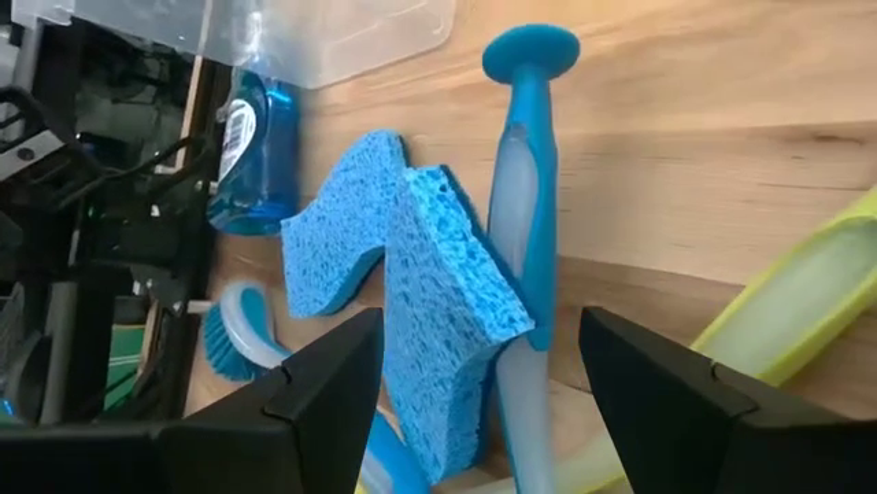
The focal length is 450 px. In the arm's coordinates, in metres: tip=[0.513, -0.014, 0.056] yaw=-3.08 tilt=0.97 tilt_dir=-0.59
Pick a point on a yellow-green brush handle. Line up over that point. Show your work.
Yellow-green brush handle: pixel (809, 295)
Where the gripper would land: (525, 321)
Gap right in the picture ≈ 0.054 m
Gap up in the picture ≈ 0.006 m
Picture right, in the arm's axes = (cos(yaw), sin(yaw)) = (cos(-3.08), sin(-3.08)) = (-0.998, -0.062)
Picture up, in the arm's axes = (-sin(yaw), cos(yaw)) = (0.062, -0.998)
Move = gap right × picture right + gap up × picture up = 0.054 × (-0.998, -0.062) + 0.006 × (0.062, -0.998) = (-0.054, -0.009) m
Target = tip + move = (0.513, -0.014) + (-0.054, -0.009) = (0.459, -0.023) m
Length of the move = √((-0.054)² + (-0.009)²) = 0.055 m
Lined up already (within 0.02 m)? 0.055 ≥ 0.02, so no
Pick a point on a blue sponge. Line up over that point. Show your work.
Blue sponge: pixel (336, 232)
Where the gripper would land: (525, 321)
Gap right in the picture ≈ -0.135 m
Gap up in the picture ≈ 0.045 m
Picture right, in the arm's axes = (cos(yaw), sin(yaw)) = (cos(-3.08), sin(-3.08)) = (-0.998, -0.062)
Picture up, in the arm's axes = (-sin(yaw), cos(yaw)) = (0.062, -0.998)
Move = gap right × picture right + gap up × picture up = -0.135 × (-0.998, -0.062) + 0.045 × (0.062, -0.998) = (0.138, -0.037) m
Target = tip + move = (0.513, -0.014) + (0.138, -0.037) = (0.651, -0.051) m
Length of the move = √(0.138² + (-0.037)²) = 0.143 m
Lined up already (within 0.02 m)? 0.143 ≥ 0.02, so no
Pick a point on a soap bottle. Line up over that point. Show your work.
Soap bottle: pixel (254, 201)
Where the gripper would land: (525, 321)
Gap right in the picture ≈ -0.210 m
Gap up in the picture ≈ 0.074 m
Picture right, in the arm's axes = (cos(yaw), sin(yaw)) = (cos(-3.08), sin(-3.08)) = (-0.998, -0.062)
Picture up, in the arm's axes = (-sin(yaw), cos(yaw)) = (0.062, -0.998)
Move = gap right × picture right + gap up × picture up = -0.210 × (-0.998, -0.062) + 0.074 × (0.062, -0.998) = (0.214, -0.061) m
Target = tip + move = (0.513, -0.014) + (0.214, -0.061) = (0.727, -0.075) m
Length of the move = √(0.214² + (-0.061)²) = 0.223 m
Lined up already (within 0.02 m)? 0.223 ≥ 0.02, so no
